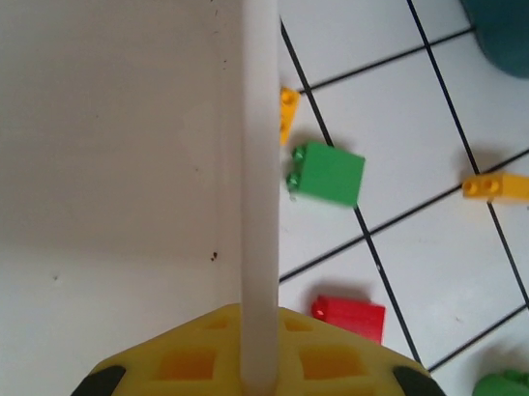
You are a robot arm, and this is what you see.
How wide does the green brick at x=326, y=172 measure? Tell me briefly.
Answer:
The breadth of the green brick at x=326, y=172 is about 41 millimeters.
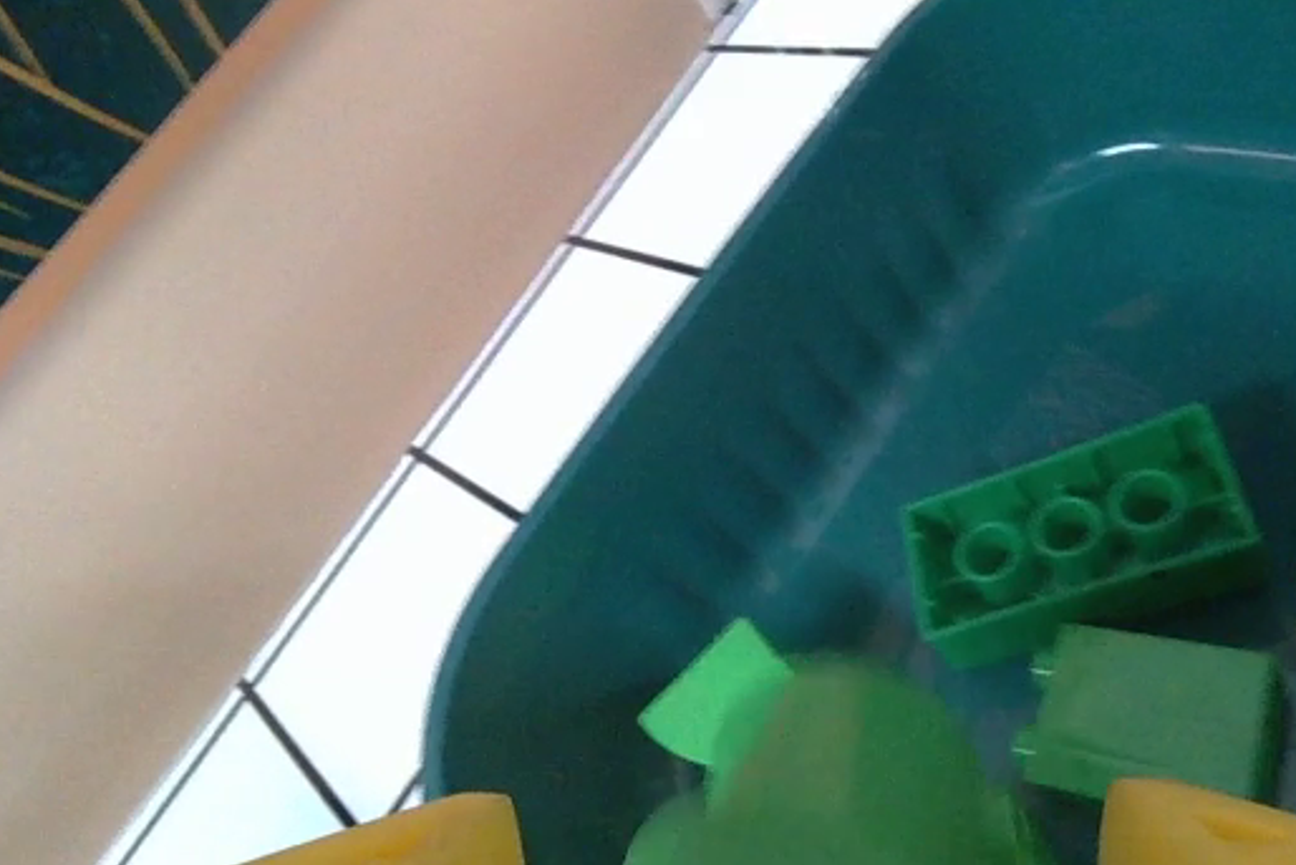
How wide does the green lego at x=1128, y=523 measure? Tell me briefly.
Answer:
The breadth of the green lego at x=1128, y=523 is about 34 millimeters.
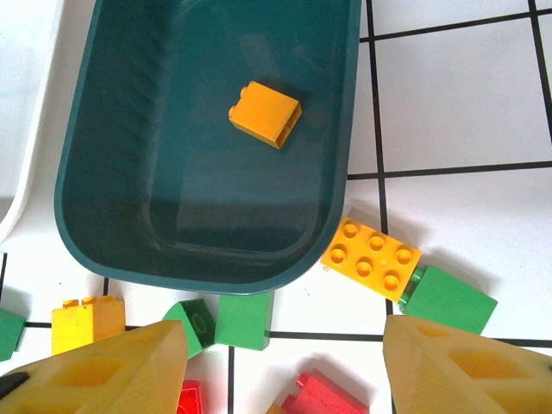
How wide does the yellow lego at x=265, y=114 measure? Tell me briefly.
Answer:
The breadth of the yellow lego at x=265, y=114 is about 41 millimeters.
